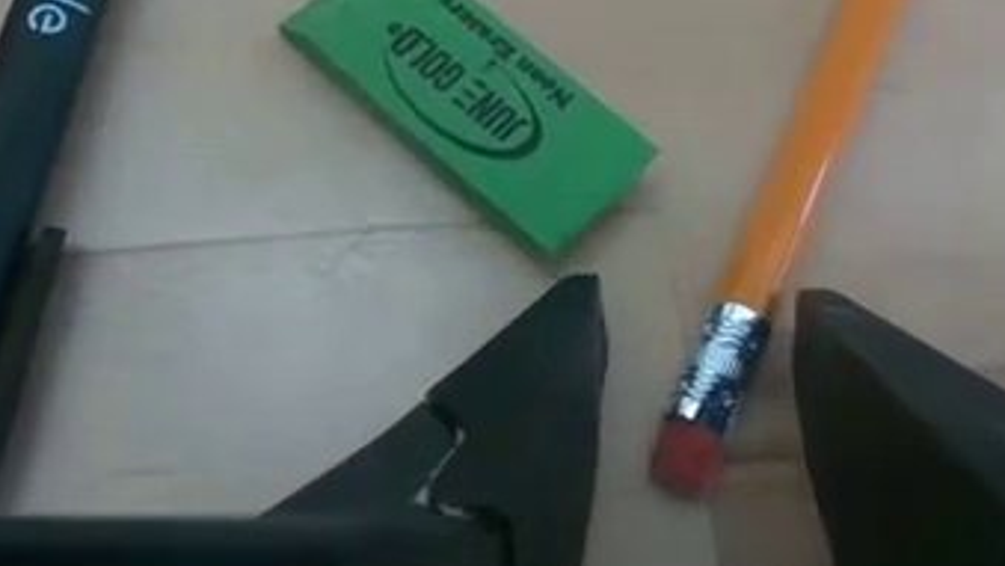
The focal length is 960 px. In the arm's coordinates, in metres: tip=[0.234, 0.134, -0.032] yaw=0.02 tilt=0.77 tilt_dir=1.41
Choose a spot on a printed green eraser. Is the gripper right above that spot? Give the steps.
Printed green eraser: at (469, 99)
Going straight down, the gripper lands at: (698, 316)
Gap right in the picture ≈ -0.028 m
Gap up in the picture ≈ 0.021 m
Picture right, in the arm's axes = (cos(yaw), sin(yaw)) = (cos(0.02), sin(0.02)) = (1.000, 0.020)
Picture up, in the arm's axes = (-sin(yaw), cos(yaw)) = (-0.020, 1.000)
Move = gap right · picture right + gap up · picture up = -0.028 · (1.000, 0.020) + 0.021 · (-0.020, 1.000) = (-0.028, 0.020) m
Goal = tip + move = (0.234, 0.134) + (-0.028, 0.020) = (0.206, 0.154) m
Distance to move = √((-0.028)² + 0.020²) = 0.034 m
Lined up (within 0.02 m)? 0.034 ≥ 0.02, so no
